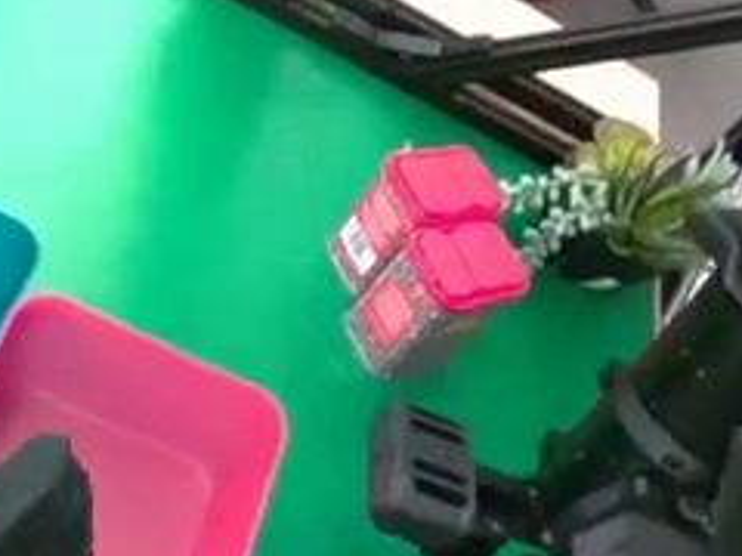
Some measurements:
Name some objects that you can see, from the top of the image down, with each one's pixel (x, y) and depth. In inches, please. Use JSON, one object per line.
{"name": "red-lidded spice jar", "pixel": [440, 186], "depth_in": 21.5}
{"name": "red-lidded spice jar", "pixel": [440, 285], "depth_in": 20.0}

